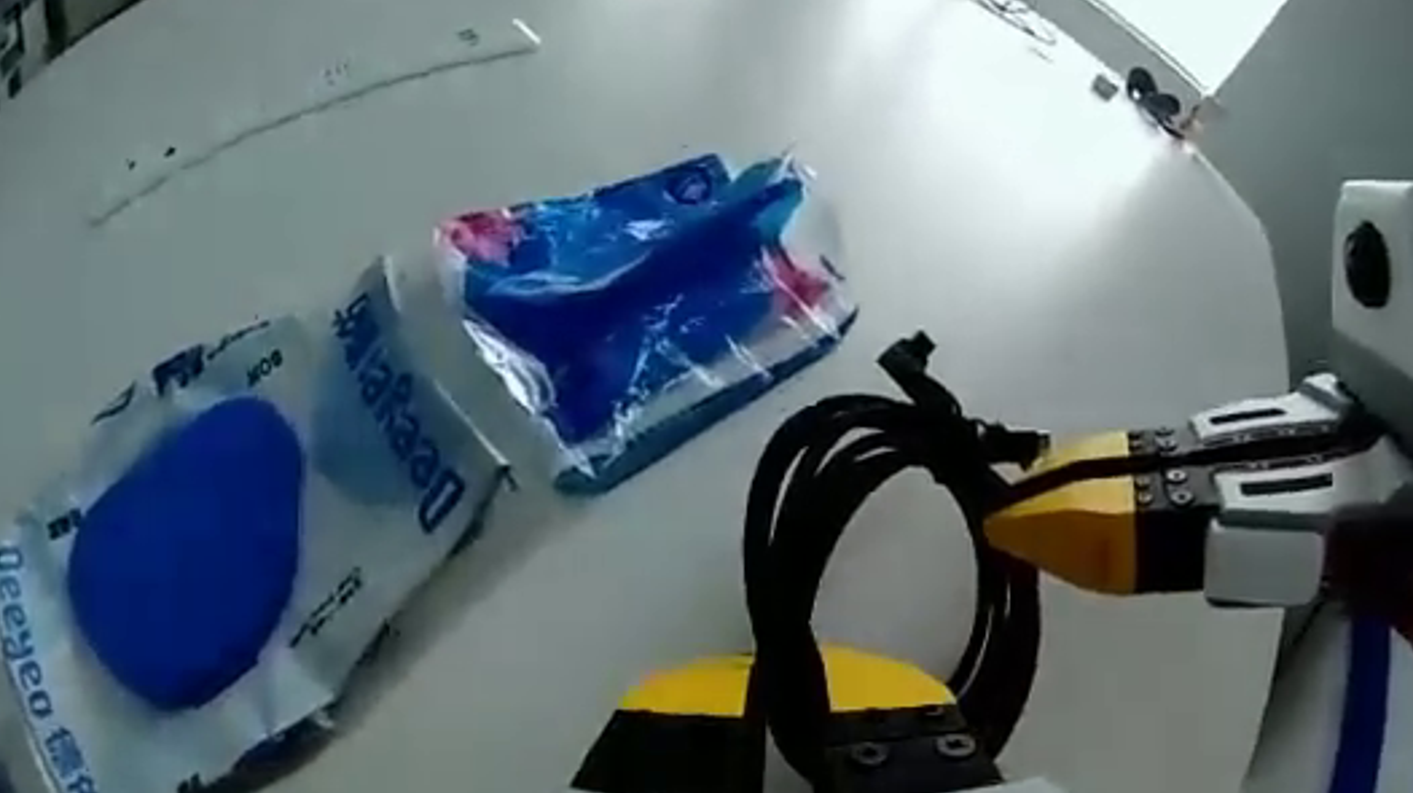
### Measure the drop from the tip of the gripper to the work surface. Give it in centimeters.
2.8 cm

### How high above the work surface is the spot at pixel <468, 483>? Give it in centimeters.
3.1 cm

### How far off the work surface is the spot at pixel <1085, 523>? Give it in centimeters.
6.6 cm

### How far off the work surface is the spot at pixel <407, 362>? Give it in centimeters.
3.0 cm

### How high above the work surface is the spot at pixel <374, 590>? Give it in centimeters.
1.8 cm

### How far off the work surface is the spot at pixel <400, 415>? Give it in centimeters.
2.6 cm

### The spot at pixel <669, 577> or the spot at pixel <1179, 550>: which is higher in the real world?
The spot at pixel <1179, 550>

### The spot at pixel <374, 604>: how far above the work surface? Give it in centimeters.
1.9 cm

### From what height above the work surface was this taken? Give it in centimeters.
15.2 cm

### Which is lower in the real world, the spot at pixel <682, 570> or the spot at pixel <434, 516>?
The spot at pixel <682, 570>

